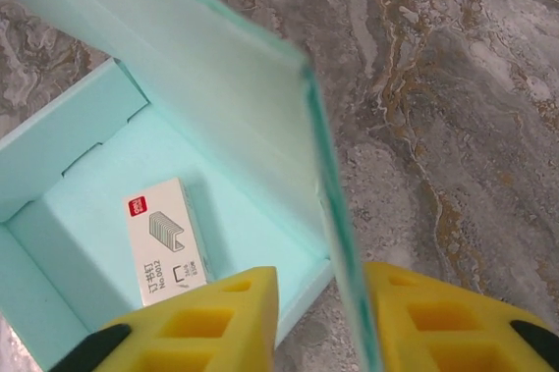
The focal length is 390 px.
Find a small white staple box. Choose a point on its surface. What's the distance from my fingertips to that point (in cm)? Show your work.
Where the fingertips would meet: at (320, 282), depth ≈ 9.3 cm
Small white staple box: at (171, 268), depth ≈ 17.7 cm
Ahead = object depth - fingertip depth = 17.7 - 9.3 = 8.4 cm
Right of the fingertips ≈ -6.8 cm
Down from the fingertips ≈ 2.6 cm
Straight-line distance = √(ahead² + right² + down²) = √(8.4² + (-6.8)² + 2.6²) = 11.1 cm
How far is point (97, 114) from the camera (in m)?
0.207
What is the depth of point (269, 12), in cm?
26.2
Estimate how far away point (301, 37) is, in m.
0.253
